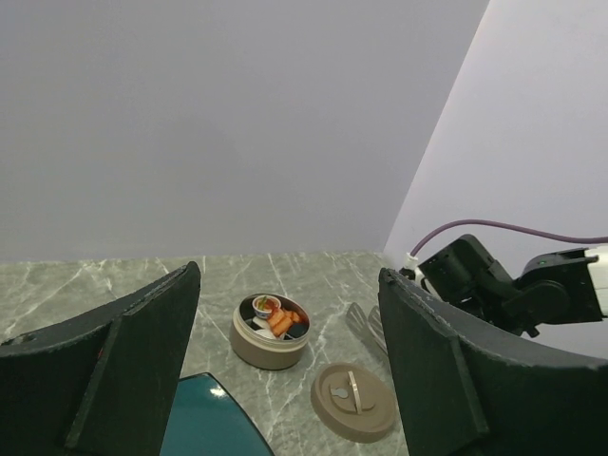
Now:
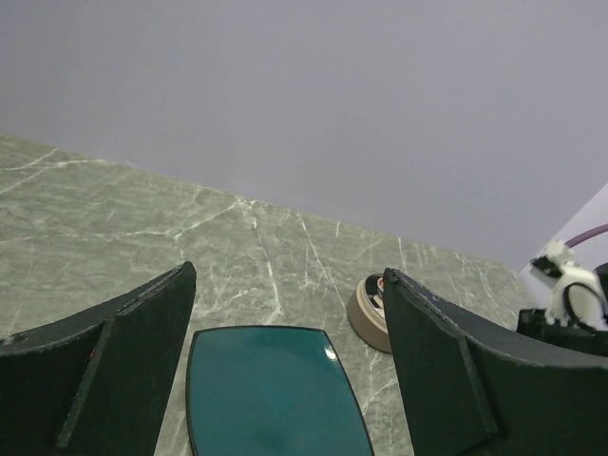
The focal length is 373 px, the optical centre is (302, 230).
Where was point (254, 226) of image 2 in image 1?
[108, 288]
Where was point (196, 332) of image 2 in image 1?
hidden
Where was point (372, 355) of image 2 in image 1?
[266, 377]
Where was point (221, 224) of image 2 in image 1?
[68, 298]
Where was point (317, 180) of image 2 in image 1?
[168, 220]
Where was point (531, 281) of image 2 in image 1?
[393, 257]
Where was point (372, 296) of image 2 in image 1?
[251, 320]
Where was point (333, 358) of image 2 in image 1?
[225, 397]
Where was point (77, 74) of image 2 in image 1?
out of view
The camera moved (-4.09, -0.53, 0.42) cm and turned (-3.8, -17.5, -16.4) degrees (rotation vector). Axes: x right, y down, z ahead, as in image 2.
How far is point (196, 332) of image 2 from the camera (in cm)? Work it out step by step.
Match in image 1: hidden, so can't triangulate
Depth ~ 40.4 cm
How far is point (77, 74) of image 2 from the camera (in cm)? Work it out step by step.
Match in image 1: out of view, so can't triangulate
Depth ~ 54.2 cm
